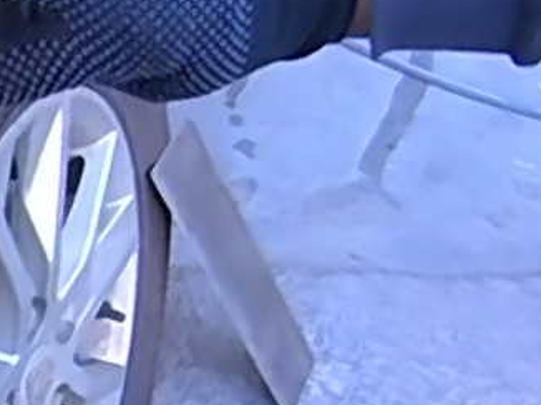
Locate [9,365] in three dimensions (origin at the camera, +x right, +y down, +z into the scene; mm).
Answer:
(-176, 110, 729)

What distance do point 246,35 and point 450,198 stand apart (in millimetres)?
1065

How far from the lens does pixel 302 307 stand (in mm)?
1257

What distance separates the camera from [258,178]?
1399mm

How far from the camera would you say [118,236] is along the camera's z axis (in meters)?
0.957

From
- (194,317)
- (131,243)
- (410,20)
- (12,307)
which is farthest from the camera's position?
(194,317)

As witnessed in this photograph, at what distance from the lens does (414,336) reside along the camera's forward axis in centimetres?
121.6

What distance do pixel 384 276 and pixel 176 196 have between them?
1.301ft

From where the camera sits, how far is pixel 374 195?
139.7 cm

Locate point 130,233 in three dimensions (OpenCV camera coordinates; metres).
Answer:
(-0.125, 0.027, 0.958)

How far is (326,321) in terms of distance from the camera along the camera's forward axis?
1236 mm

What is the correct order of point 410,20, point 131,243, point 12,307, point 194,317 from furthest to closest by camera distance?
1. point 194,317
2. point 131,243
3. point 12,307
4. point 410,20

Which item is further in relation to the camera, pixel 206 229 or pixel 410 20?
pixel 206 229

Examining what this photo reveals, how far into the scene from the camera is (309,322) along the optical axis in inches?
48.69

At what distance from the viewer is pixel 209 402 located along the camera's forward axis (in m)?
1.131

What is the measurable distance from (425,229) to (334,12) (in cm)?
100.1

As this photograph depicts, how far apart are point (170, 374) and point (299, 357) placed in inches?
5.62

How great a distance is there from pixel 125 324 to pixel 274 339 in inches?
6.75

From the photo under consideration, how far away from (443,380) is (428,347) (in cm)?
4.9

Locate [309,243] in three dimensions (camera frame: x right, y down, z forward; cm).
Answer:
(4.9, 5.0, 132.5)

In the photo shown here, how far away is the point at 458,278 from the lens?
129.7 cm
